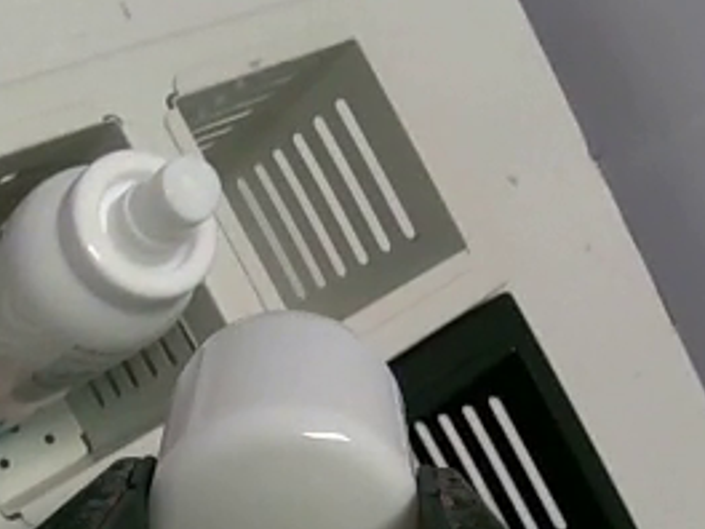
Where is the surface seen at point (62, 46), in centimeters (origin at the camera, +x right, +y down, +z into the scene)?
(-11.4, -8.5, 42.0)

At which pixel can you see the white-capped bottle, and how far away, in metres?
(65,276), 0.223 metres

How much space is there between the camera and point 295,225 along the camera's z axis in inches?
14.01

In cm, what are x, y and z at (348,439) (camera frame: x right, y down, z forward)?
(-0.1, 2.2, 12.8)

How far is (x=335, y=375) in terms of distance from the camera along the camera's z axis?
5.50 inches

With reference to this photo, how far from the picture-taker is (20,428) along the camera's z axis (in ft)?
1.103

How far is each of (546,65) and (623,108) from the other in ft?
0.218

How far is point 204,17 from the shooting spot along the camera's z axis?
46.7cm

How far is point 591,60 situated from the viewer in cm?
64.6

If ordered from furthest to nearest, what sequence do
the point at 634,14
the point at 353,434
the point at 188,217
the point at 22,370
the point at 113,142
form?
the point at 634,14 > the point at 113,142 > the point at 22,370 > the point at 188,217 > the point at 353,434

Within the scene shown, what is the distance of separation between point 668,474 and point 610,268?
0.379 feet

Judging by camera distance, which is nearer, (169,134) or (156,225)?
(156,225)

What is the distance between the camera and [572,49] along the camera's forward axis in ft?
2.147

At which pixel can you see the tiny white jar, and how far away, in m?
[284,468], 0.128 m

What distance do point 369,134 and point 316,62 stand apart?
28 mm

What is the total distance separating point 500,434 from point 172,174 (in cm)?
17.7

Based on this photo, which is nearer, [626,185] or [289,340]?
[289,340]

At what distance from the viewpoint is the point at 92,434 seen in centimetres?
34.7

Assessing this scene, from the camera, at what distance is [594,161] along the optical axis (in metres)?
0.664
